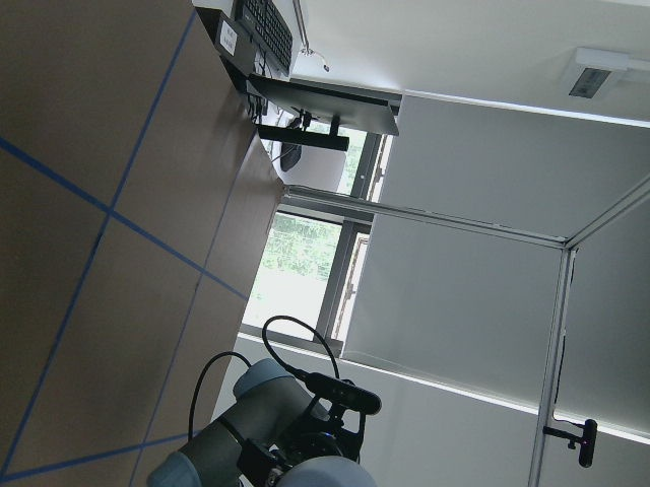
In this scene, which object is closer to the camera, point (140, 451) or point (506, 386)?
point (140, 451)

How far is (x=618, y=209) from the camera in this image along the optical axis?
3.824 ft

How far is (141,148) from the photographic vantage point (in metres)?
0.764

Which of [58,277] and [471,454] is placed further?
[471,454]

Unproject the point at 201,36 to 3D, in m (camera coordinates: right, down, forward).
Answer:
(-0.225, -0.382, 0.858)

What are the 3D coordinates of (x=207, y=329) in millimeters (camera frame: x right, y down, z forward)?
(-301, 215, 1208)

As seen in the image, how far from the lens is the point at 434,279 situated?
7.993 ft

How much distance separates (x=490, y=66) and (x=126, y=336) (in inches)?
84.96

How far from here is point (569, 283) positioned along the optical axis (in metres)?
1.365

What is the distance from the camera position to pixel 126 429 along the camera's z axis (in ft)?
3.031

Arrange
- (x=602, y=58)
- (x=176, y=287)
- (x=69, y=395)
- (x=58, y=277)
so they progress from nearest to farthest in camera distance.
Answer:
(x=58, y=277)
(x=69, y=395)
(x=176, y=287)
(x=602, y=58)

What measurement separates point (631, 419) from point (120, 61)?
2.560 m

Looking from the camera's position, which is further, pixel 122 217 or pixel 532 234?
pixel 532 234

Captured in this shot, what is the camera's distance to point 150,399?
3.259 feet

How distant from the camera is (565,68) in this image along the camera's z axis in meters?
2.235

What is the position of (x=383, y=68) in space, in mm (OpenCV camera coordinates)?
(311, -946, 2516)

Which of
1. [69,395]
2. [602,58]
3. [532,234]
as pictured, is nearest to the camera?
[69,395]

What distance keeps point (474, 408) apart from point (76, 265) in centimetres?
202.3

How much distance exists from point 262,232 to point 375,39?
4.488 feet

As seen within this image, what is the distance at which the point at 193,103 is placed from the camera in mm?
885

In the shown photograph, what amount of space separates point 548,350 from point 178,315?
3.301 feet

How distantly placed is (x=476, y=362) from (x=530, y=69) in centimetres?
145.7

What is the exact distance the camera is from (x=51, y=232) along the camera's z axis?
61.7 cm
